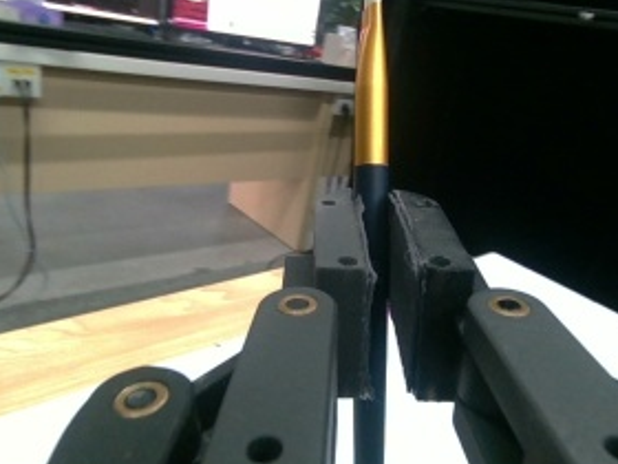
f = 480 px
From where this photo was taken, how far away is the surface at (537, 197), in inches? 46.0in
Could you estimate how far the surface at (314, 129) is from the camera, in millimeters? 1831mm
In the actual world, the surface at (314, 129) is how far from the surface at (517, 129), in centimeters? 82.3cm
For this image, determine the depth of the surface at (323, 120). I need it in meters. 1.802m
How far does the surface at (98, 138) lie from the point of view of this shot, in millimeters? 1386mm
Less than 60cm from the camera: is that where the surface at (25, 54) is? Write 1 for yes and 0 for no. 0
